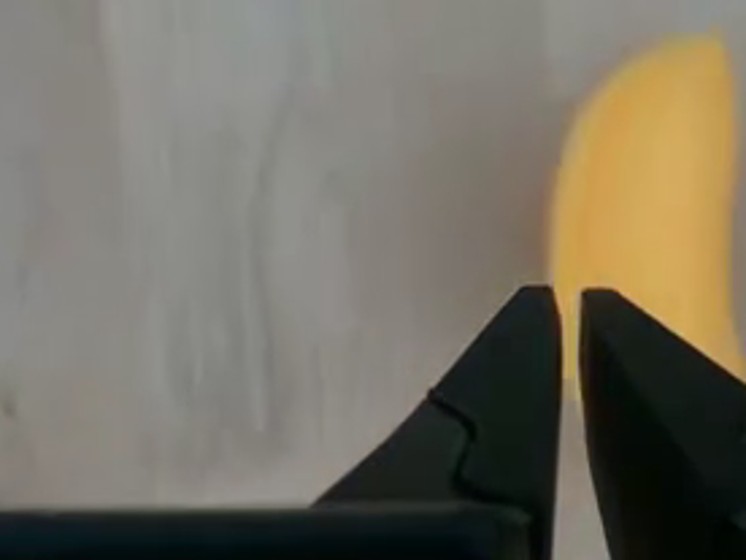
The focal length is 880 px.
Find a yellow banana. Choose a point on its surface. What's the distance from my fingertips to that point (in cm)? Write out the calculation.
Where the fingertips would meet: pixel (577, 335), depth ≈ 11.0 cm
Yellow banana: pixel (641, 212), depth ≈ 16.1 cm
Ahead = object depth − fingertip depth = 16.1 − 11.0 = 5.1 cm
Right of the fingertips ≈ 1.7 cm
Down from the fingertips ≈ -1.3 cm
Straight-line distance = √(ahead² + right² + down²) = √(5.1² + 1.7² + (-1.3)²) = 5.5 cm
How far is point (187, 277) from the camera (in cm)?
18.8
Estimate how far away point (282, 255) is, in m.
0.189
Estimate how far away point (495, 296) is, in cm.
18.9
